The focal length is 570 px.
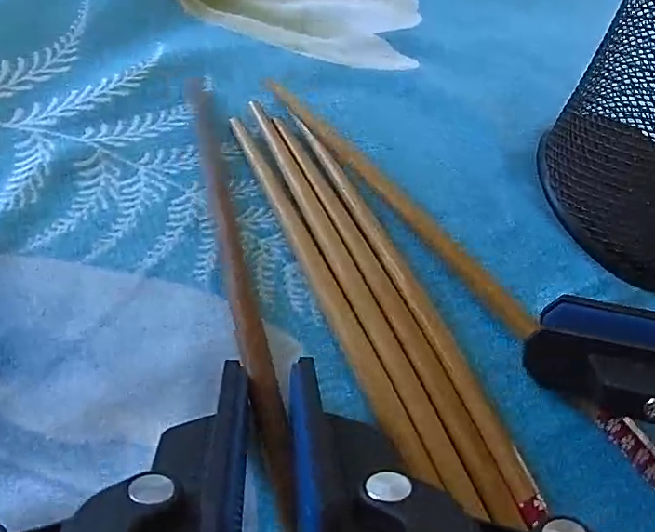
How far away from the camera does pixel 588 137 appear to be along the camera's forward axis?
6.72 inches

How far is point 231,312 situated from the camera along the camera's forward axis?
0.457 ft

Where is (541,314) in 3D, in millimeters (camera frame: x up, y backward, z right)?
(-13, -145, 57)

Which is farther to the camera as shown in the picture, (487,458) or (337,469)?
(487,458)

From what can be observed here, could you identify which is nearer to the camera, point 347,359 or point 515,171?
point 347,359

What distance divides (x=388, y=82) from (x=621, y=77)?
85 millimetres

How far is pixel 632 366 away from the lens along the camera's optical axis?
0.396 ft

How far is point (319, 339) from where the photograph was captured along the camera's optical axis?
0.140 meters

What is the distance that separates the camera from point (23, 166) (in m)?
0.146

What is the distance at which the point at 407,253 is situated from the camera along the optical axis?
161mm

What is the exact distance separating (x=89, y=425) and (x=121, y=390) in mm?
11

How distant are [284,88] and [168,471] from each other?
13.8 centimetres

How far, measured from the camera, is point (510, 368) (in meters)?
0.146

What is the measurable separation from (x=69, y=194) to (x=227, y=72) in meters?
0.073

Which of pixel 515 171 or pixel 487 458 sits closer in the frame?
pixel 487 458

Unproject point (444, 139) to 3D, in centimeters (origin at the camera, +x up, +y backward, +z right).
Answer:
(4.3, -19.1, 4.1)

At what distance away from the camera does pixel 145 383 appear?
124 mm
